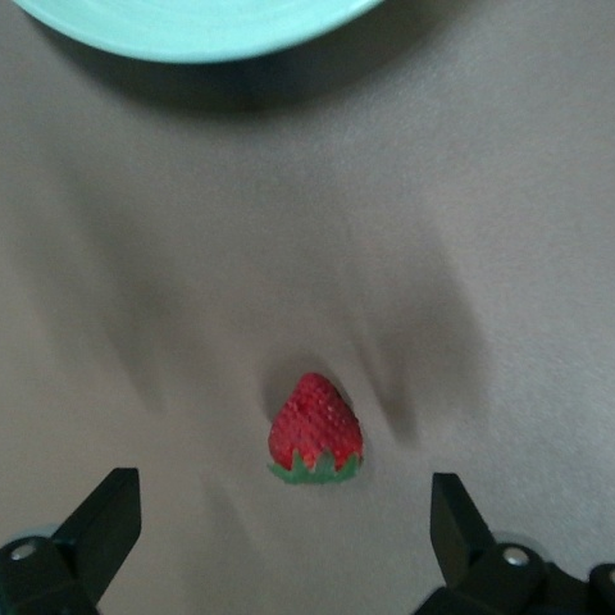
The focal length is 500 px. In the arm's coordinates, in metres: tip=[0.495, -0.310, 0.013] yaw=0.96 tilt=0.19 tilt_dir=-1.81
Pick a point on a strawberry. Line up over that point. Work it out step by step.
Strawberry: pixel (315, 438)
Spot straight below the gripper: (289, 495)
Gap right in the picture ≈ 0.010 m
Gap up in the picture ≈ 0.021 m
Picture right, in the arm's axes = (cos(yaw), sin(yaw)) = (cos(0.96), sin(0.96)) = (0.574, 0.819)
Picture up, in the arm's axes = (-sin(yaw), cos(yaw)) = (-0.819, 0.574)
Move = gap right × picture right + gap up × picture up = 0.010 × (0.574, 0.819) + 0.021 × (-0.819, 0.574) = (-0.011, 0.020) m
New position = tip + move = (0.495, -0.310) + (-0.011, 0.020) = (0.484, -0.290) m
Length of the move = √((-0.011)² + 0.020²) = 0.023 m
Lined up already (within 0.02 m)? 0.023 ≥ 0.02, so no
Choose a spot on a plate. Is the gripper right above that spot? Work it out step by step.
Plate: pixel (162, 31)
Spot straight below the gripper: (289, 495)
Gap right in the picture ≈ -0.032 m
Gap up in the picture ≈ 0.147 m
Picture right, in the arm's axes = (cos(yaw), sin(yaw)) = (cos(0.96), sin(0.96)) = (0.574, 0.819)
Picture up, in the arm's axes = (-sin(yaw), cos(yaw)) = (-0.819, 0.574)
Move = gap right × picture right + gap up × picture up = -0.032 × (0.574, 0.819) + 0.147 × (-0.819, 0.574) = (-0.139, 0.058) m
New position = tip + move = (0.495, -0.310) + (-0.139, 0.058) = (0.356, -0.252) m
Length of the move = √((-0.139)² + 0.058²) = 0.151 m
Lined up (within 0.02 m)? 0.151 ≥ 0.02, so no
